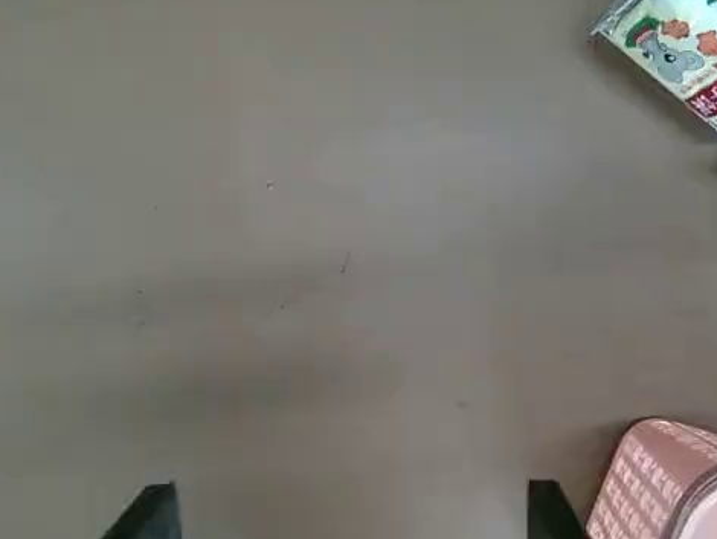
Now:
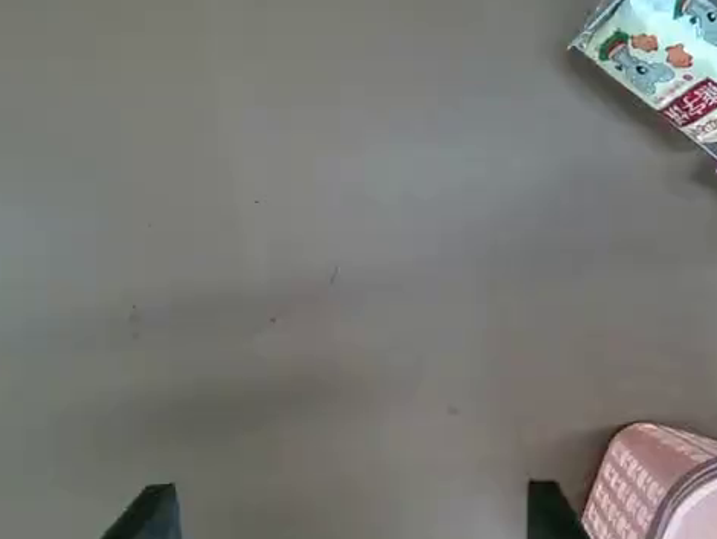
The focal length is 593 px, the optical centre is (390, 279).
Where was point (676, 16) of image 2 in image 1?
[710, 1]
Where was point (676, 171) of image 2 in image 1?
[698, 164]
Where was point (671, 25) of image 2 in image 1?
[705, 10]
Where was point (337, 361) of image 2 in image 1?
[348, 350]
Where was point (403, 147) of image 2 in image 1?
[420, 132]
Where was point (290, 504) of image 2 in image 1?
[297, 494]
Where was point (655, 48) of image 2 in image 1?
[685, 34]
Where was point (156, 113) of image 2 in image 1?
[166, 93]
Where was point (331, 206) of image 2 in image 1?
[345, 192]
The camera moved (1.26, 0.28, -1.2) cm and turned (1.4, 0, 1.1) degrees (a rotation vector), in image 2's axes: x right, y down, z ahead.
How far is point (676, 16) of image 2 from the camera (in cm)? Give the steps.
Same point in image 1: (710, 1)
Lens distortion: small
Corrected for the turn = (710, 1) rotated by (-1.4, 0, -1.1) degrees = (701, 12)
Disparity in x = 701 - 676 = 25 px
Pixels from centre = 701 - 390 = 311 px
Depth = (focal length * move right - pixels from centre * move ahead) / disparity = (593 * 1.26 - 311 * (-1.2)) / 25 = (747.18 - (-373.2)) / 25 = 1120.38 / 25 = 44.8 cm
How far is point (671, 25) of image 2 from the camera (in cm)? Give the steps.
Same point in image 1: (705, 10)
Lens distortion: small
Corrected for the turn = (705, 10) rotated by (-1.4, 0, -1.1) degrees = (697, 21)
Disparity in x = 697 - 671 = 26 px
Pixels from centre = 697 - 390 = 307 px
Depth = (focal length * move right - pixels from centre * move ahead) / disparity = (593 * 1.26 - 307 * (-1.2)) / 26 = (747.18 - (-368.4)) / 26 = 1115.58 / 26 = 42.9 cm
